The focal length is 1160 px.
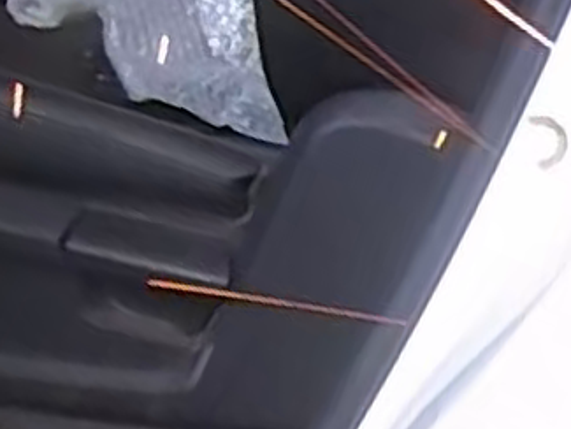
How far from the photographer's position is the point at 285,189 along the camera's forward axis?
737 mm

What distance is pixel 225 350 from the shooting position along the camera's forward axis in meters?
0.773

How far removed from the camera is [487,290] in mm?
564

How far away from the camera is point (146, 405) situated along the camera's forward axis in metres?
0.794

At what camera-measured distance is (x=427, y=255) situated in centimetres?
57.1

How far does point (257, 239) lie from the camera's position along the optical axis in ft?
2.488

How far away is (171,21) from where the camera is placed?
0.957 metres

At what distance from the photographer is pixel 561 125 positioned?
1.753ft

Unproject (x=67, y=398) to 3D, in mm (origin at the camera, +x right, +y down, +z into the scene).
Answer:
(-153, 128, 817)

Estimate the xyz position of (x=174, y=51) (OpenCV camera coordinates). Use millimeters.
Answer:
(-91, -133, 940)

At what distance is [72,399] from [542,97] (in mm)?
430

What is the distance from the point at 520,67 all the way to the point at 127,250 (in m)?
0.359

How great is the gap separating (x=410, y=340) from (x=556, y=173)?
115 millimetres

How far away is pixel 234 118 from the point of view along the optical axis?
91.5 cm

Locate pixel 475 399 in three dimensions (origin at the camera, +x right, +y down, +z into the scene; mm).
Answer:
(84, 82, 524)

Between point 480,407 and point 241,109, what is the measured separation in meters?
0.452
